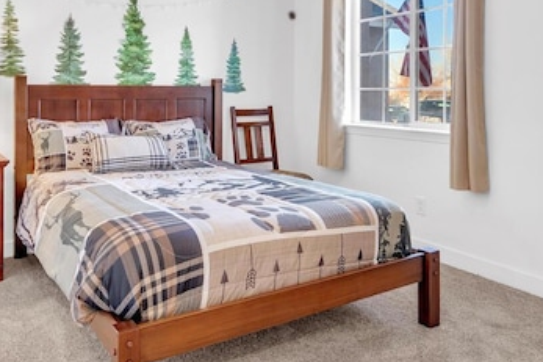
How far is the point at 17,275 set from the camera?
3.30 meters

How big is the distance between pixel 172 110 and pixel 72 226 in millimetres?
2016

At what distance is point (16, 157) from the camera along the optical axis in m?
3.57

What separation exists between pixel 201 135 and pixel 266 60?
1223 mm

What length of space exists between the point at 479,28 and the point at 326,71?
1.35m

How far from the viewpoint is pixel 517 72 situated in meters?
3.29

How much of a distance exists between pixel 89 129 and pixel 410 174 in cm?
234

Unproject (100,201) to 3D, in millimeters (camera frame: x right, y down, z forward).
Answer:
(-814, 95, 2464)

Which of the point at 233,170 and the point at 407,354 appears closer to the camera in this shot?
the point at 407,354

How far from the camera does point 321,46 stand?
4589mm

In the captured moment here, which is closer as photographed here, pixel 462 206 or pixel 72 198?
pixel 72 198

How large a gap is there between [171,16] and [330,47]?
1.35 m

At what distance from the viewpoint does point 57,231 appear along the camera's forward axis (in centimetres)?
250

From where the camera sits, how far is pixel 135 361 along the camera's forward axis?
1.82 m

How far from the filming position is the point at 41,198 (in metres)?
2.93

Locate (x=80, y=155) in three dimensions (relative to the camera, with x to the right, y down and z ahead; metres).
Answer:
(-1.26, -0.17, 3.38)

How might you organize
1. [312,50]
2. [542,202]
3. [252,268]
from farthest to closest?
[312,50], [542,202], [252,268]

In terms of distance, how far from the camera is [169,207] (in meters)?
2.38

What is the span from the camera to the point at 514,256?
3430mm

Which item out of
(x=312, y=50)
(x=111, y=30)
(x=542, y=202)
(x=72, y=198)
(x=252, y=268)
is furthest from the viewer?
(x=312, y=50)

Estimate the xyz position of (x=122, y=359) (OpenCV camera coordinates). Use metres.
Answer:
(-0.50, 0.59, 1.79)

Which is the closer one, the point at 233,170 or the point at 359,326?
the point at 359,326

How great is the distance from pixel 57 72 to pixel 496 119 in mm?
3016
